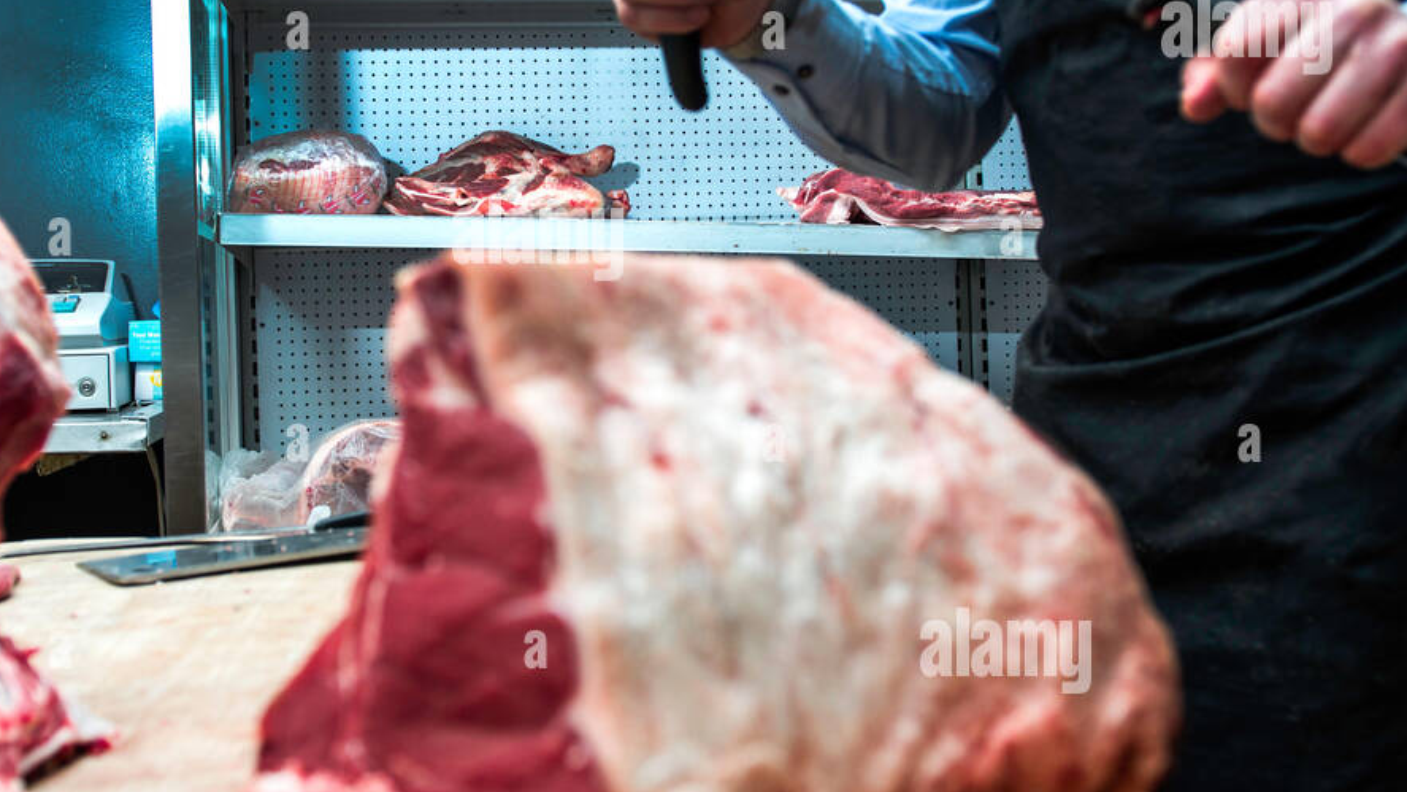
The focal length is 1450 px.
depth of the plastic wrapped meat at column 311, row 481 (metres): 1.5
